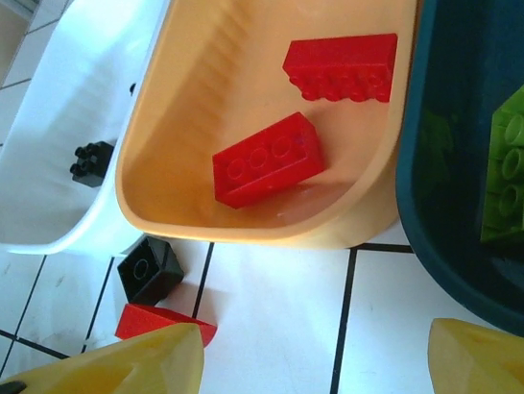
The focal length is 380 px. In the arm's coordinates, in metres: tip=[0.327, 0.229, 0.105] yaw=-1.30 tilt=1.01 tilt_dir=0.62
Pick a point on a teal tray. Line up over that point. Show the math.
Teal tray: pixel (459, 63)
Where the gripper would land: (413, 360)
Gap right in the image ~ 0.047 m
Gap up in the image ~ 0.120 m
Image right, in the arm's axes = (cos(yaw), sin(yaw)) = (cos(-1.30), sin(-1.30)) = (0.267, -0.964)
Image up, in the arm's axes = (-sin(yaw), cos(yaw)) = (0.964, 0.267)
Move = gap right * image right + gap up * image up = 0.047 * (0.267, -0.964) + 0.120 * (0.964, 0.267) = (0.128, -0.013) m
New position = tip + move = (0.327, 0.229) + (0.128, -0.013) = (0.455, 0.216) m
Distance to move = sqrt(0.128**2 + (-0.013)**2) = 0.129 m
Lined up already (within 0.02 m)? 0.129 >= 0.02, so no
